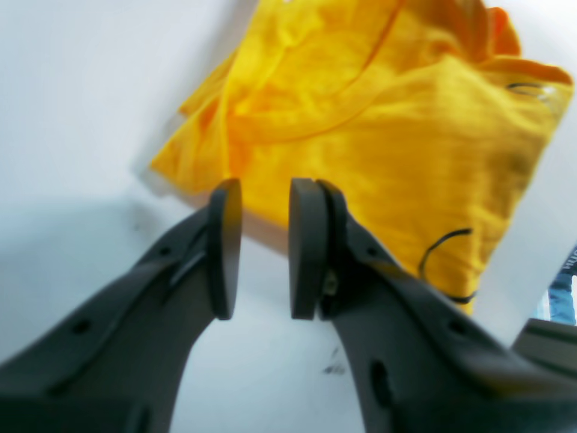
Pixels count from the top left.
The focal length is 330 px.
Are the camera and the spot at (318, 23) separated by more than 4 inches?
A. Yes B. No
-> A
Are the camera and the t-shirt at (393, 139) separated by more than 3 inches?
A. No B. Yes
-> B
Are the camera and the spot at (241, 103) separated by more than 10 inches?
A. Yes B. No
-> B
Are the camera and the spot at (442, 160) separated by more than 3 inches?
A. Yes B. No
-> A
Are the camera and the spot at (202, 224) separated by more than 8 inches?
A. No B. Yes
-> A
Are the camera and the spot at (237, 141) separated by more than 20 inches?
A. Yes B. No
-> B
